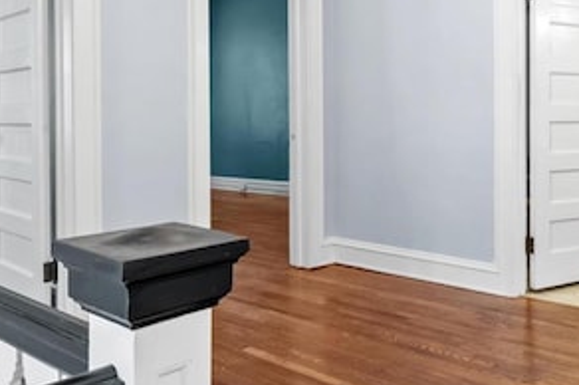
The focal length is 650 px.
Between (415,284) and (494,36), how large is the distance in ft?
5.11

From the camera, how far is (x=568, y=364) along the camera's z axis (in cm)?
255

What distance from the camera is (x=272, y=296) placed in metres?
3.82

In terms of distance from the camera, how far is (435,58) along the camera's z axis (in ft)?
12.6

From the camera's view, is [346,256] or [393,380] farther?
[346,256]

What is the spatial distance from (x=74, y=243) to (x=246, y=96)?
814 cm

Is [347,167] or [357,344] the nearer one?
[357,344]

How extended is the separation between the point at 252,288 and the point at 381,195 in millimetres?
1005

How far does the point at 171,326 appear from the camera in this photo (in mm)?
794

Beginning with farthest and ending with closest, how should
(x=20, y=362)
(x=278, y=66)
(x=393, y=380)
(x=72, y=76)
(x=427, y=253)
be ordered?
(x=278, y=66)
(x=427, y=253)
(x=72, y=76)
(x=393, y=380)
(x=20, y=362)

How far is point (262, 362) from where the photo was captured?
281 centimetres

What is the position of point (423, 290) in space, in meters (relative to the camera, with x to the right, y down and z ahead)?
(0.79, 0.57, 3.80)

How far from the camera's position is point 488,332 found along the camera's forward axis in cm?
300

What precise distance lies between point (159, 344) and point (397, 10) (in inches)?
142

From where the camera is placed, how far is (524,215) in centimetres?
358

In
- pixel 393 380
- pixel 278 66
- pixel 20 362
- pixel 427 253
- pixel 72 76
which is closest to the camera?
pixel 20 362

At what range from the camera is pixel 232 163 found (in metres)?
9.20

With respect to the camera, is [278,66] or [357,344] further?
[278,66]

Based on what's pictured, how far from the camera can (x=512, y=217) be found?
356 centimetres

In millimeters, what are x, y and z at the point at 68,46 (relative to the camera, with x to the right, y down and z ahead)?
(-1050, -722, 3382)

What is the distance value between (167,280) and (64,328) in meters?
0.24

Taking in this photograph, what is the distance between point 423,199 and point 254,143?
5.02m

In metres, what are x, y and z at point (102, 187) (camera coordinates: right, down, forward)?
(-0.91, -0.04, 3.51)
